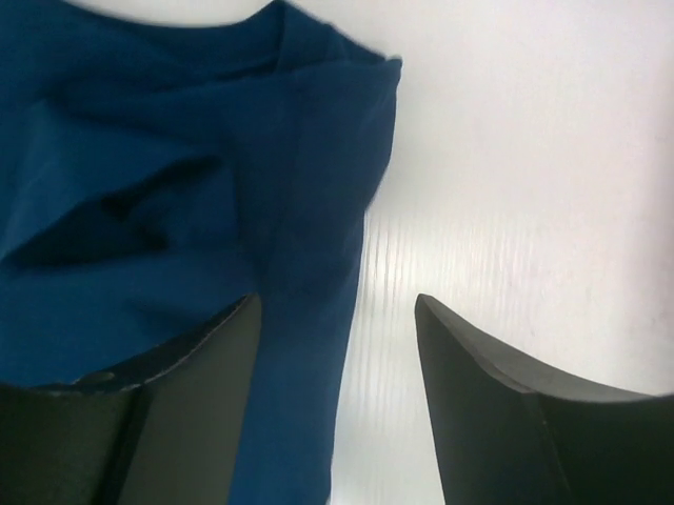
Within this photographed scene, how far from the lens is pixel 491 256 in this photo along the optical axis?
262 mm

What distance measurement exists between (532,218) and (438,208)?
64 mm

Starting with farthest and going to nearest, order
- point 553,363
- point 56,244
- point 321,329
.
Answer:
point 553,363
point 321,329
point 56,244

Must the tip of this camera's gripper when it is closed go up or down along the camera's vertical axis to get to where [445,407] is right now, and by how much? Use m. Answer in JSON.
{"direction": "down", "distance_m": 0.022}

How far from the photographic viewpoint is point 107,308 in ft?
0.712

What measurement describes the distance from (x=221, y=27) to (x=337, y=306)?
0.524ft

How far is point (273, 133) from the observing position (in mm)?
214

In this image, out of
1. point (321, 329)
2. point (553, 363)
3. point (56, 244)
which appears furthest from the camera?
point (553, 363)

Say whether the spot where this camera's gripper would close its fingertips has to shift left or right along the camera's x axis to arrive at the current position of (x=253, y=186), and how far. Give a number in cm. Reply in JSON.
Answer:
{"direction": "left", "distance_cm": 4.4}

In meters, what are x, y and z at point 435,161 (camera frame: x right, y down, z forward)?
(0.059, -0.058, 0.248)

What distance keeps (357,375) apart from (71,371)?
166 mm

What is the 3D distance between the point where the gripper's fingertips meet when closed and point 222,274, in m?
0.087

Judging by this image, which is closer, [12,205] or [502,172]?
[12,205]

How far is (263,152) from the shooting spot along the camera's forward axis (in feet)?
0.704

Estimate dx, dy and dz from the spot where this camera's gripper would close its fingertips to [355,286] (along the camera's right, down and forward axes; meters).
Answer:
(0.011, -0.001, 0.085)

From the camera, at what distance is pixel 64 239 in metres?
0.196

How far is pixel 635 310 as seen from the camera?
0.936ft

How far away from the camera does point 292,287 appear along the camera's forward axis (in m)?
0.226

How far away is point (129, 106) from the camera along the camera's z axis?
20.1 centimetres

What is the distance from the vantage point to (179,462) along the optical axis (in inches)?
3.04

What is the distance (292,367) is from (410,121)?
15.9cm

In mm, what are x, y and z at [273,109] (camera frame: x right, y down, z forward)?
(-34, -77, 212)

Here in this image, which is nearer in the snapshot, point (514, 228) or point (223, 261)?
point (223, 261)

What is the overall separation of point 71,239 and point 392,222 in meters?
0.171

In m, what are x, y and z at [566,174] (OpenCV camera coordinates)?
(0.147, -0.054, 0.262)

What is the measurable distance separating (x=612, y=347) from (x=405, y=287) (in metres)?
0.161
